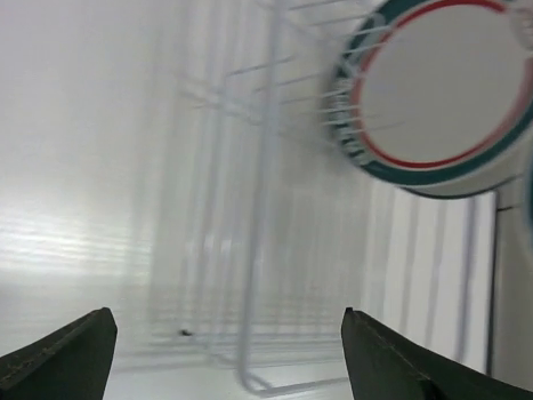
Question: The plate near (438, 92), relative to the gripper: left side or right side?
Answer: Right.

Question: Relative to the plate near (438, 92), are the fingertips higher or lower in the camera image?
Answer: Lower.

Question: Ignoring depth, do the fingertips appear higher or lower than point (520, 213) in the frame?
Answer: Lower.

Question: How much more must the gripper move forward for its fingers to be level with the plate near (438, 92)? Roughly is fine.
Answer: About 33cm.

